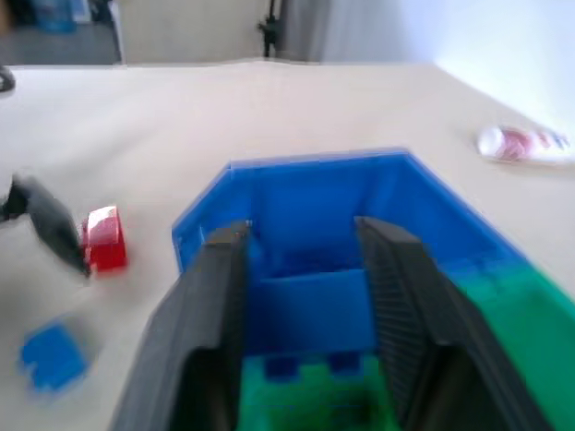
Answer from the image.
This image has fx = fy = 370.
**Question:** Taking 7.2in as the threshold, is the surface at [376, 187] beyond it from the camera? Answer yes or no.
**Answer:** yes

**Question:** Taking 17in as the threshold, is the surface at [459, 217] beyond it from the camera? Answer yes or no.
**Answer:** no

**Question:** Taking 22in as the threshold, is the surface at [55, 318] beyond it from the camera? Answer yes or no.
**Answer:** no

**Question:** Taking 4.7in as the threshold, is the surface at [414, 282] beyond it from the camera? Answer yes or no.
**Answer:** no

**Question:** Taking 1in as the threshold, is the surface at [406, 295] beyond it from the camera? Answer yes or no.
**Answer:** yes

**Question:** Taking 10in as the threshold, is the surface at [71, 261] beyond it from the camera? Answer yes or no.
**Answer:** no

